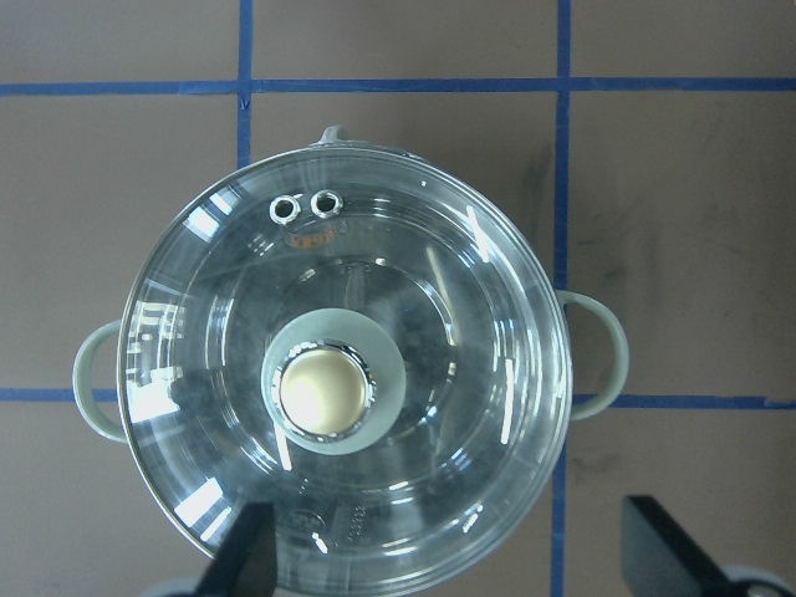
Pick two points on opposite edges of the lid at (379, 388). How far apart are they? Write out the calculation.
Physical size ≈ 24.1 cm
Endpoints: (142, 270), (549, 473)
Apparent size = √((549 - 142)² + (473 - 270)²) = 455 px
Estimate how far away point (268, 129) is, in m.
0.440
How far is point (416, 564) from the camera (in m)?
0.310
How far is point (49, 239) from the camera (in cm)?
44.9
